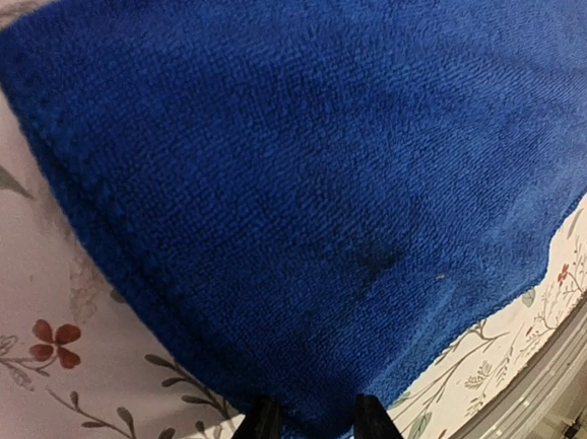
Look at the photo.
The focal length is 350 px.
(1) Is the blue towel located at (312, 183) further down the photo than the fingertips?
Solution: no
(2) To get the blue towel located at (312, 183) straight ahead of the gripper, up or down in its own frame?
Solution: up
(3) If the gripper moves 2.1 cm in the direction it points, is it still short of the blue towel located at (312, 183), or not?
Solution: no
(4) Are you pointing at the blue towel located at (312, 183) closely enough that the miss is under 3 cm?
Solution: no
